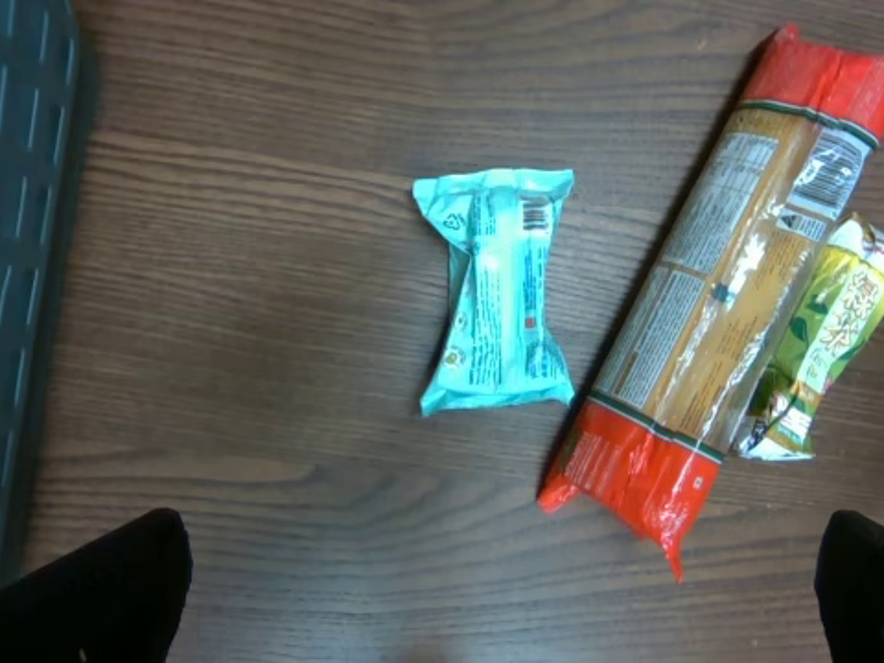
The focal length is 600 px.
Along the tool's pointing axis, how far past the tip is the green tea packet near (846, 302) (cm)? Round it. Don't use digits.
twenty-two centimetres
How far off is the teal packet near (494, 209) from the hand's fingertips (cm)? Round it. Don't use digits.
twenty-three centimetres
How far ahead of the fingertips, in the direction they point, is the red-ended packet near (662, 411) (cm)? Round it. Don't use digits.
eighteen centimetres
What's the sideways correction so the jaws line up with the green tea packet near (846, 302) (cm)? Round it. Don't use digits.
right by eighteen centimetres
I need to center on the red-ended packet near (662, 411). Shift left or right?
right
